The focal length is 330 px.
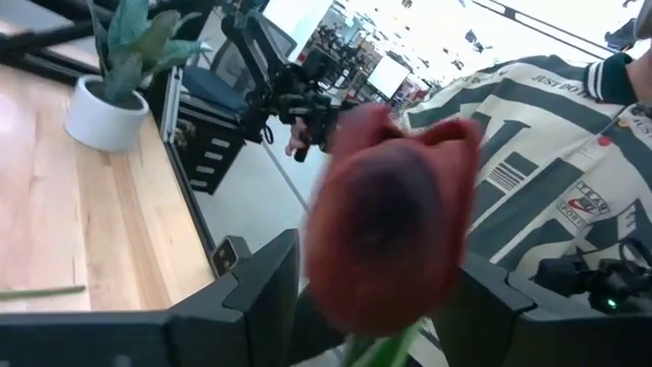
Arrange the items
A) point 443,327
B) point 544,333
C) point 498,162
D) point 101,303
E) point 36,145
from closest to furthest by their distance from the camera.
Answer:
point 544,333 < point 443,327 < point 101,303 < point 36,145 < point 498,162

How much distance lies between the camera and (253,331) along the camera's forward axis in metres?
0.06

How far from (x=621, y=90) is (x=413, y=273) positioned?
2.233 feet

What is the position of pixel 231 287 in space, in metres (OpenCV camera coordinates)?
(-0.020, 0.021, 0.066)

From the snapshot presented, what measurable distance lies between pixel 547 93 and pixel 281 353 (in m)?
0.67

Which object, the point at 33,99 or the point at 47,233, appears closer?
the point at 47,233

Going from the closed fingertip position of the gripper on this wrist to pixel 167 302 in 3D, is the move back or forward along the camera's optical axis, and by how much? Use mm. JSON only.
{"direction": "forward", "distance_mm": 254}

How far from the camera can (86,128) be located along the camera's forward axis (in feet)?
1.53

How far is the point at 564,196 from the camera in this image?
1.714 ft

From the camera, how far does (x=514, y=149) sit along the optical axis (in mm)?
562

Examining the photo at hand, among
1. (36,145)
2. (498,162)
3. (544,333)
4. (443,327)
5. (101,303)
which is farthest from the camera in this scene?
(498,162)

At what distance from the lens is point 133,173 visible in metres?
0.49

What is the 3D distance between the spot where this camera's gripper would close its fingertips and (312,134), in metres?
0.58

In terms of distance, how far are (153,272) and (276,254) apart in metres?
0.36

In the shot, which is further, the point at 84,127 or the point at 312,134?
the point at 312,134

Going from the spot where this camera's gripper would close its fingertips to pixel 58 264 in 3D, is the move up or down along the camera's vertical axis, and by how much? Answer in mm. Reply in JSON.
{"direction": "down", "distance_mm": 59}

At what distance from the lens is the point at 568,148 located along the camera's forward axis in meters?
0.53

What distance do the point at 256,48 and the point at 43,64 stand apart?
40.5 centimetres

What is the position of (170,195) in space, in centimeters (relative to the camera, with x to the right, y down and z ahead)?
(-24.3, 1.5, 50.4)

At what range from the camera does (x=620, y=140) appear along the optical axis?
1.691ft

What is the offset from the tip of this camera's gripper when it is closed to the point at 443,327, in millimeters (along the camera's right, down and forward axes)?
(20, 18, -24)

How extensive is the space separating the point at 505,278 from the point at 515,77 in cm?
67.2

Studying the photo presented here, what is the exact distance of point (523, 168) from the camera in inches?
21.56

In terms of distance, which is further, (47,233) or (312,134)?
(312,134)

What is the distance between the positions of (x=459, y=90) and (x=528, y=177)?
0.774 ft

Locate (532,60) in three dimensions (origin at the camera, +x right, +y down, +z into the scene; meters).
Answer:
(0.392, -0.241, 0.629)

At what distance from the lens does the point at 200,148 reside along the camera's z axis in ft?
2.58
